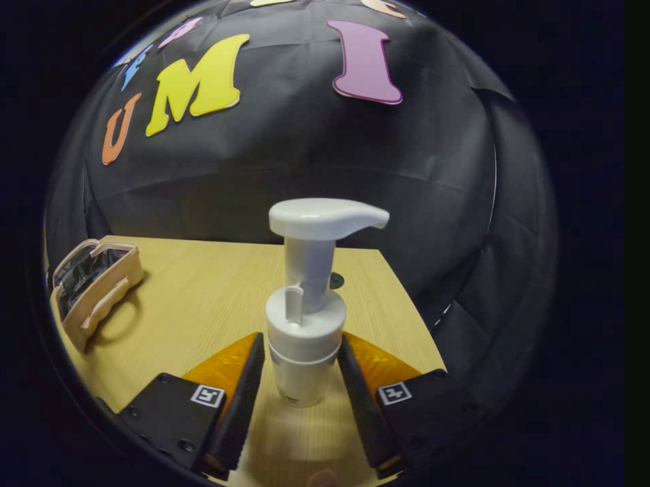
The estimated depth of pixel (399, 314) from the camera is 32 centimeters.
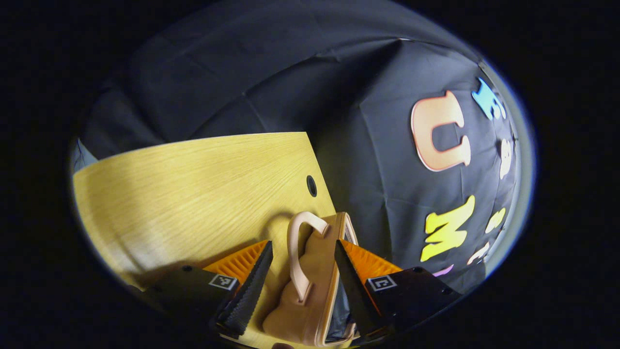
The estimated depth of pixel (231, 79) from the camera is 27 centimeters.
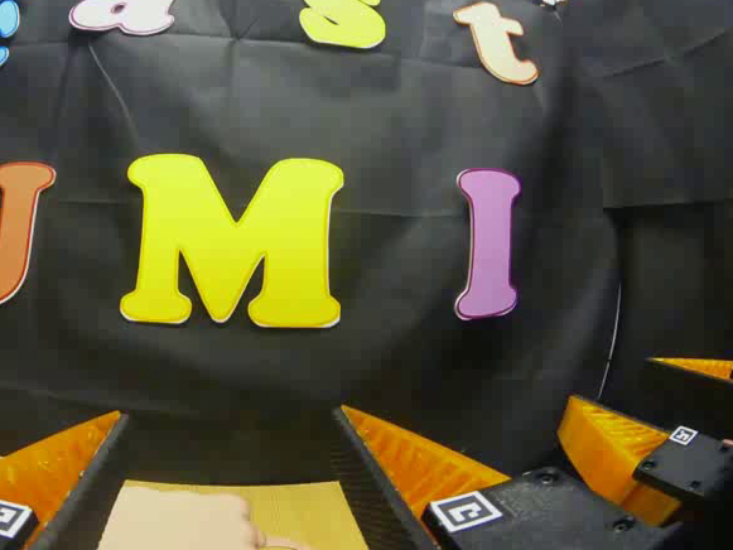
The estimated depth of pixel (346, 302) from the camera is 62 centimeters.
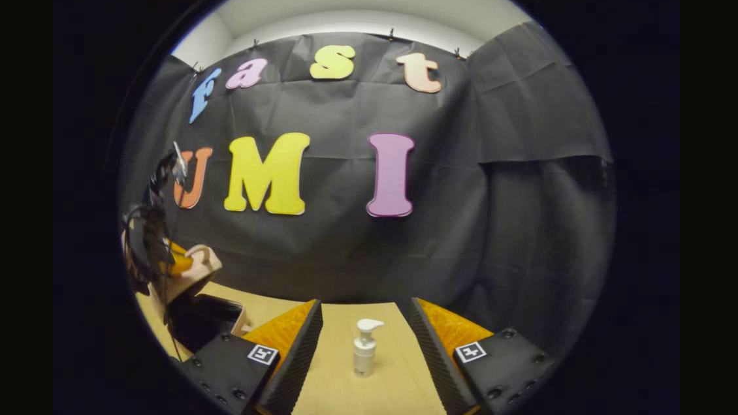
The estimated depth of pixel (245, 273) from the camera is 71 centimeters.
